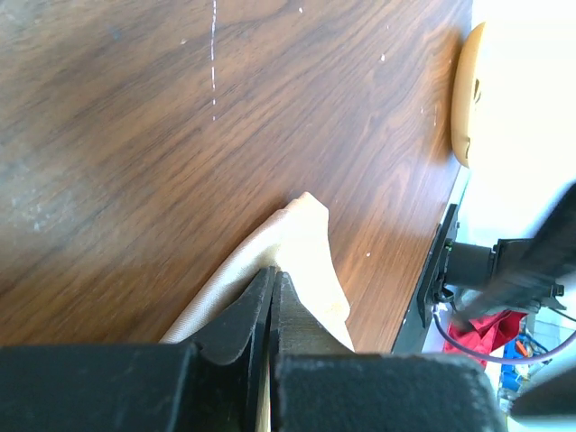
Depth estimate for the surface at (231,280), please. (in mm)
Roughly 134 millimetres from the viewpoint.

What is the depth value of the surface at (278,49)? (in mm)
Around 145 millimetres.

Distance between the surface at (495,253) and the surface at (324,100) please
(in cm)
About 40.2 centimetres.

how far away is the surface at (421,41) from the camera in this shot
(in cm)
30.9 centimetres, roughly.

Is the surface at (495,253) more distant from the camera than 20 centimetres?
yes

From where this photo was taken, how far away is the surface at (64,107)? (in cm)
Approximately 8.2 centimetres.

